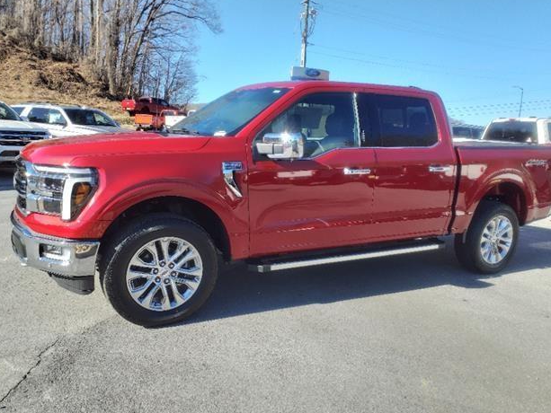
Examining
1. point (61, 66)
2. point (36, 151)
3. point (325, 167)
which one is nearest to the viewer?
point (36, 151)

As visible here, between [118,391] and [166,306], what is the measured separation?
93cm

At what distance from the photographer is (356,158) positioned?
14.0 feet

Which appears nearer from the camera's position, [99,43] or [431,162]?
[431,162]

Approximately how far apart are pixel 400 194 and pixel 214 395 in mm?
2710

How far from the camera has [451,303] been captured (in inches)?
173

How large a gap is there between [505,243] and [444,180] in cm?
132

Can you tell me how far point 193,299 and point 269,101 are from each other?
1823 millimetres

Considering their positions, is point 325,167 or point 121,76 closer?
point 325,167

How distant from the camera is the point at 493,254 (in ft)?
17.5

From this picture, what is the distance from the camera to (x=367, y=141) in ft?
14.5

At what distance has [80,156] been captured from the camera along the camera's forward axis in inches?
128

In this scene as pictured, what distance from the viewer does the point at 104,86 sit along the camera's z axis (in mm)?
37008

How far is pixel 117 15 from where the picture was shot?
1496 inches

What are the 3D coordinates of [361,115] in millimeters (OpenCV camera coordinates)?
(834, -881, 4454)

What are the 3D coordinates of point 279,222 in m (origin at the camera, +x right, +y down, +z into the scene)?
(0.03, 0.14, 3.97)

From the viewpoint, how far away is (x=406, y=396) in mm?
2828

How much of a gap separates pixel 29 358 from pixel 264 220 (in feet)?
6.45

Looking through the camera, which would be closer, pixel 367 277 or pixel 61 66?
pixel 367 277

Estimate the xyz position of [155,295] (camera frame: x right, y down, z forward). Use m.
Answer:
(-0.94, 0.70, 3.63)

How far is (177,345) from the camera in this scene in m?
3.36

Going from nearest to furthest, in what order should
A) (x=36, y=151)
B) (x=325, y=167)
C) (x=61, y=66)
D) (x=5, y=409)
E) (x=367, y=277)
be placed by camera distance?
(x=5, y=409), (x=36, y=151), (x=325, y=167), (x=367, y=277), (x=61, y=66)

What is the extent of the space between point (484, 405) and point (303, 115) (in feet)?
8.76
